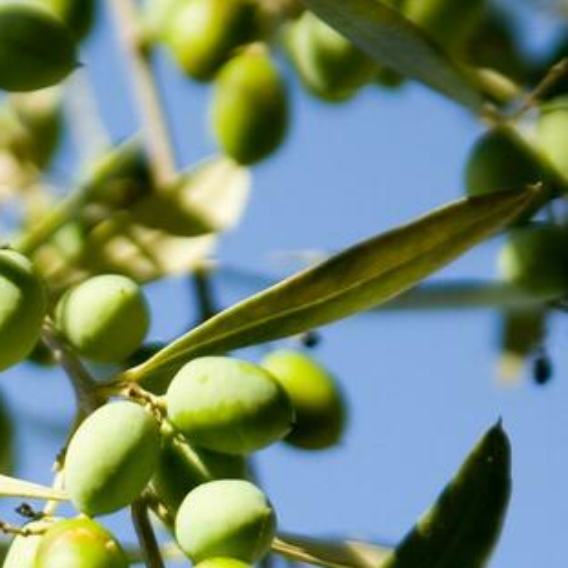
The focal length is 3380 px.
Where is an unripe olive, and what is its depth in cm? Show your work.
Pixel: (228, 405)
Edges: (166, 392), (292, 419)
Size in pixels = sqrt((292 - 166)**2 + (419 - 392)**2) = 129 px
Actual size ~ 1.8 cm
Distance from the camera = focal length * actual size / size in pixels = 3380 * 1.8 / 129 = 47.2 cm
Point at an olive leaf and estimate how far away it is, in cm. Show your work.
Pixel: (344, 279)
Edges: (122, 381), (530, 195)
Size in pixels = sqrt((530 - 122)**2 + (381 - 195)**2) = 448 px
Actual size ~ 6.5 cm
Distance from the camera = focal length * actual size / size in pixels = 3380 * 6.5 / 448 = 49.0 cm
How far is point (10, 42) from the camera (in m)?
0.556
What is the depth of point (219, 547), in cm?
47.7
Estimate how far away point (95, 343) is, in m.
0.515
